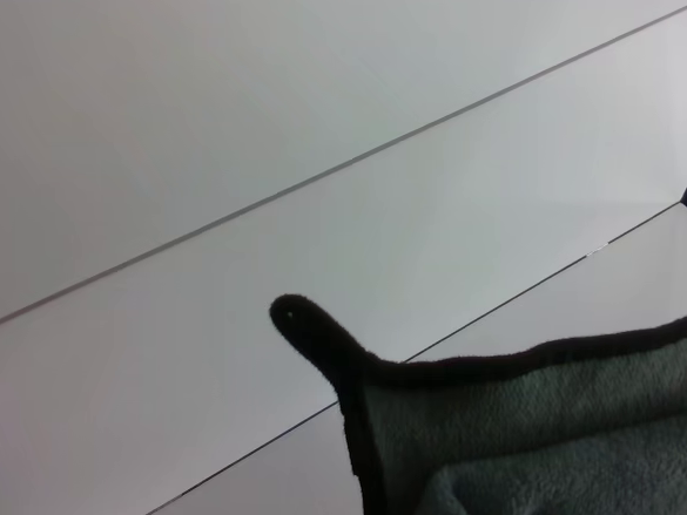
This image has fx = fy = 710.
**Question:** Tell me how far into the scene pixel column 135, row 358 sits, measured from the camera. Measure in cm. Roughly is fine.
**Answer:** Roughly 62 cm

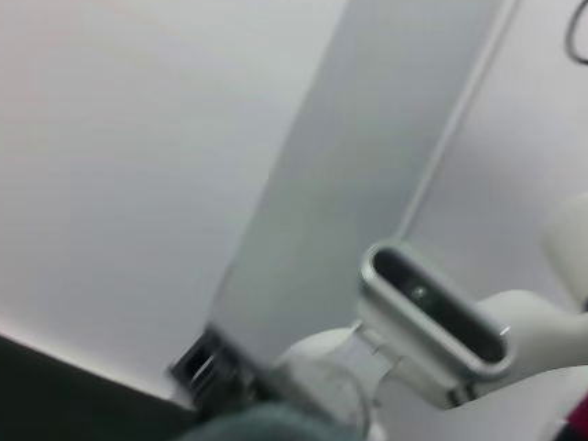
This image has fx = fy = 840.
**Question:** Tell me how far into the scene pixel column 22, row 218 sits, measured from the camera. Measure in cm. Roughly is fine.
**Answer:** Roughly 83 cm

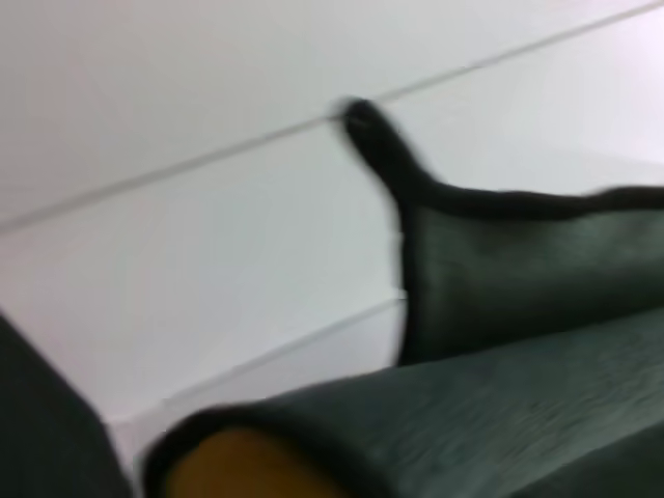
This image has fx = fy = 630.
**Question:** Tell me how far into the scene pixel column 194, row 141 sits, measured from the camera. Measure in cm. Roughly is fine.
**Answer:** Roughly 51 cm

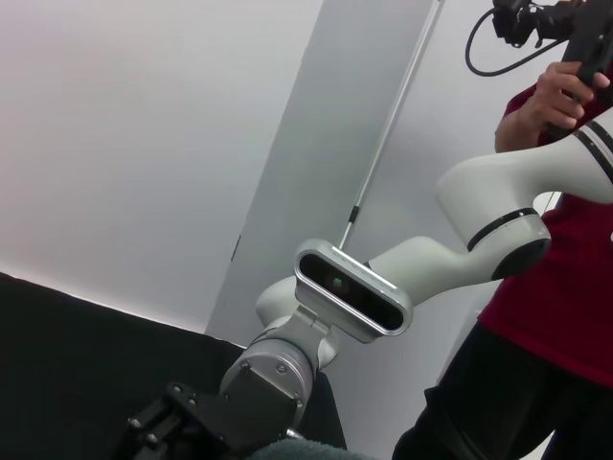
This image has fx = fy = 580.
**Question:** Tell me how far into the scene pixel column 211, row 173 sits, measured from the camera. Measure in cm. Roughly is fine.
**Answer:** Roughly 83 cm

